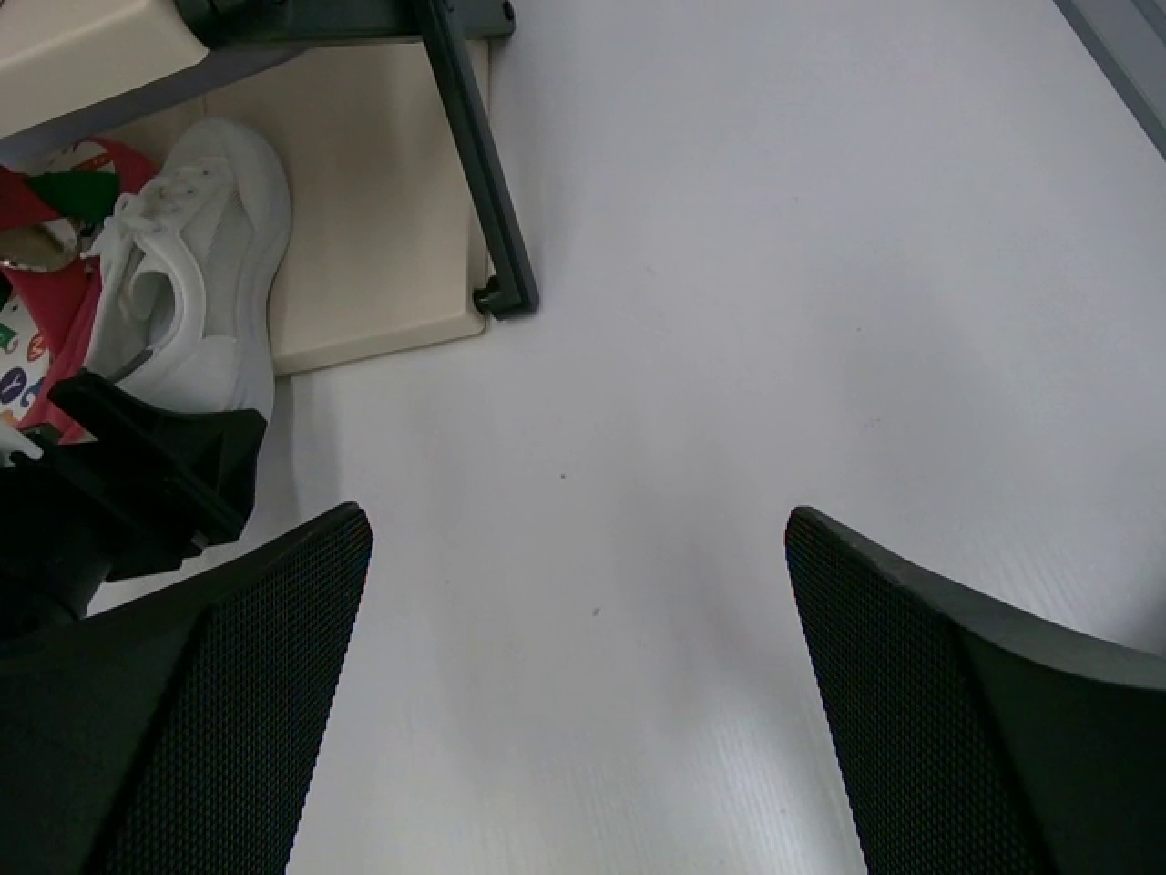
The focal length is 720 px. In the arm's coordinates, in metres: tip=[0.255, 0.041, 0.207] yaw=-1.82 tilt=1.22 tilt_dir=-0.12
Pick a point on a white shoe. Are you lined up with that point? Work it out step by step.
White shoe: pixel (190, 256)
Spot straight below the gripper: (731, 606)
Gap right in the picture ≈ -0.258 m
Gap up in the picture ≈ 0.181 m
Picture right, in the arm's axes = (cos(yaw), sin(yaw)) = (cos(-1.82), sin(-1.82)) = (-0.247, -0.969)
Picture up, in the arm's axes = (-sin(yaw), cos(yaw)) = (0.969, -0.247)
Move = gap right × picture right + gap up × picture up = -0.258 × (-0.247, -0.969) + 0.181 × (0.969, -0.247) = (0.239, 0.205) m
New position = tip + move = (0.255, 0.041) + (0.239, 0.205) = (0.494, 0.246) m
Distance to move = √(0.239² + 0.205²) = 0.315 m
Lined up (within 0.02 m)? 0.315 ≥ 0.02, so no
